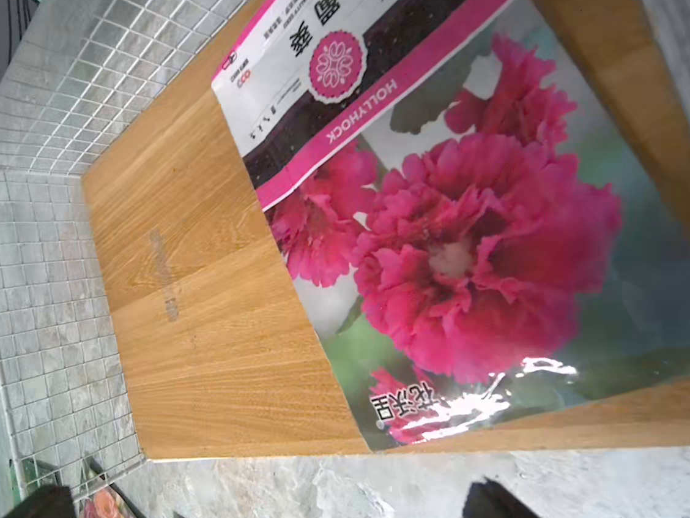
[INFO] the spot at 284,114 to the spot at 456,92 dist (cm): 7
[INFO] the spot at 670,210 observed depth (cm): 12
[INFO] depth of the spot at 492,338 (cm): 14
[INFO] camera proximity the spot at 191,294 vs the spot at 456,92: spot at 456,92
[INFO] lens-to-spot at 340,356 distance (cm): 17
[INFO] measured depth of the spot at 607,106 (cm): 13
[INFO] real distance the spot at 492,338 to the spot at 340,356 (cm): 6
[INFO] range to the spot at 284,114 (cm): 17
